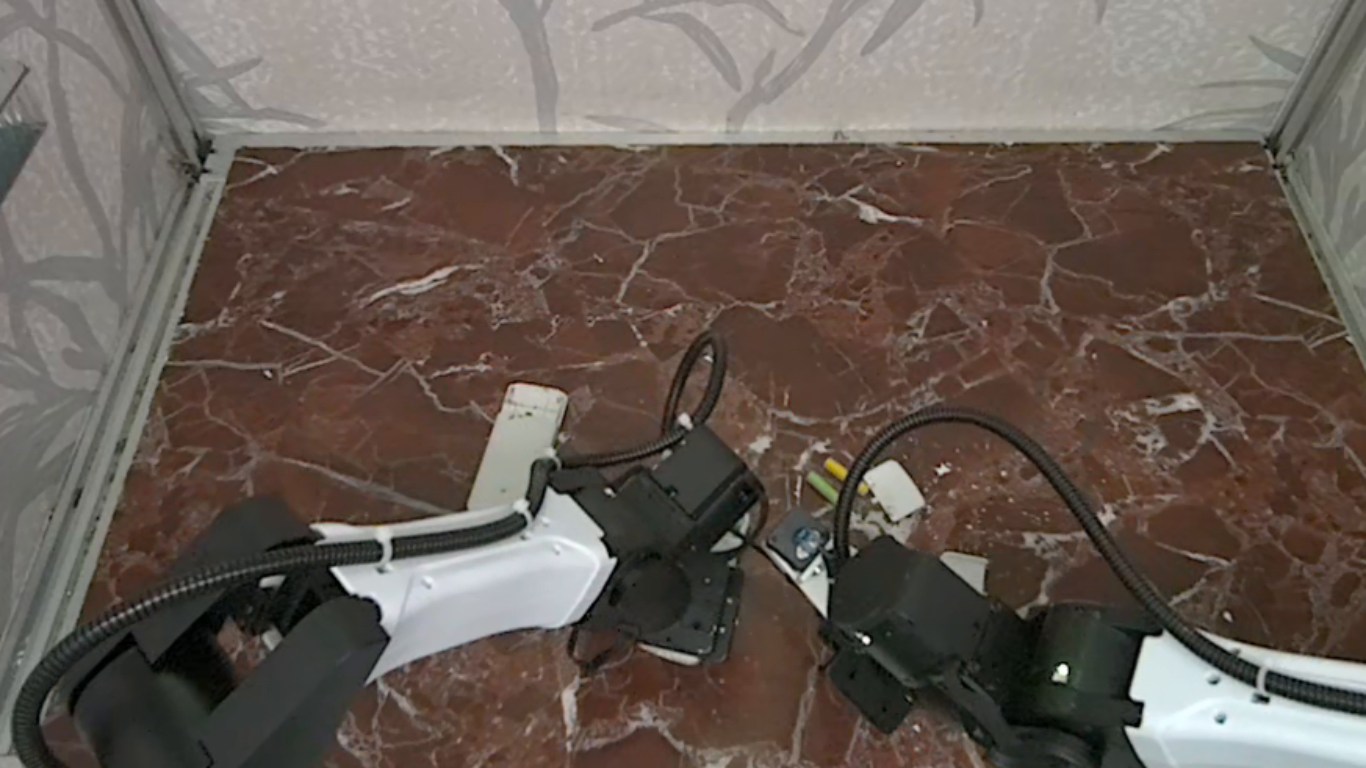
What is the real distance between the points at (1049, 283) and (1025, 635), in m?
0.552
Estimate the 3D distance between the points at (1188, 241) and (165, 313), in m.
1.025
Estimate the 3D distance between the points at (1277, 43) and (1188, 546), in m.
0.560
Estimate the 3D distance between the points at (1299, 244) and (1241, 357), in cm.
17.9
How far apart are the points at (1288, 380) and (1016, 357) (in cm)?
24.7
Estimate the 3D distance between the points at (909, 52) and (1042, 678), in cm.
75.4
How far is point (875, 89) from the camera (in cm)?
125.1
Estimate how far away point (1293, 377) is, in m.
1.061
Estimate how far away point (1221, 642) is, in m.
0.551
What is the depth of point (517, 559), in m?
0.575
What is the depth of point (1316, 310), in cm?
111.1
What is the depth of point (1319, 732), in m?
0.500
